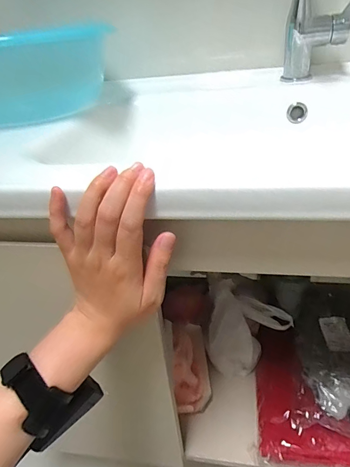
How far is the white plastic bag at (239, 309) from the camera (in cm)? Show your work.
Edge pixels: (229, 278), (229, 376)
Real span ≈ 17.3 cm
Span in the image = 376 - 278 = 98 px
Focal length ≈ 340 px
Depth = focal length · real span / span in the image = 340 · 17.3 / 98 = 60.0 cm
